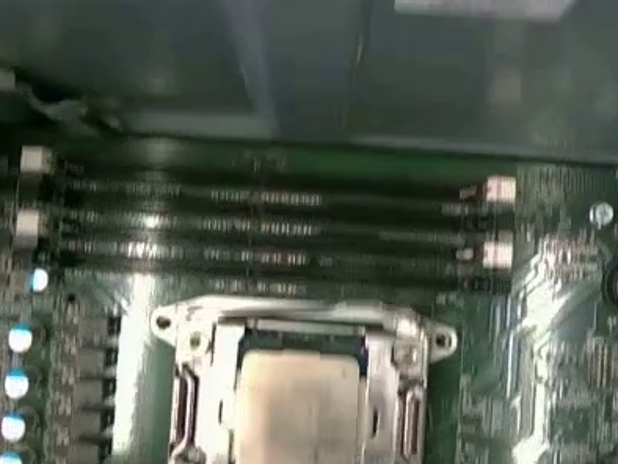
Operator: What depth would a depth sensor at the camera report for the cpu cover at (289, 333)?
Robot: 205 millimeters.
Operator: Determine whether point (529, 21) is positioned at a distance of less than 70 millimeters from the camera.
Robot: Nope.
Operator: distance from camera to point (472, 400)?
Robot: 206 millimeters.
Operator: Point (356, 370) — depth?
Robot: 199 millimeters.
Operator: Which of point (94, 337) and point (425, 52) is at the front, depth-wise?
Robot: Point (425, 52).
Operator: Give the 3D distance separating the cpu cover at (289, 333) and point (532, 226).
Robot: 90 millimeters.
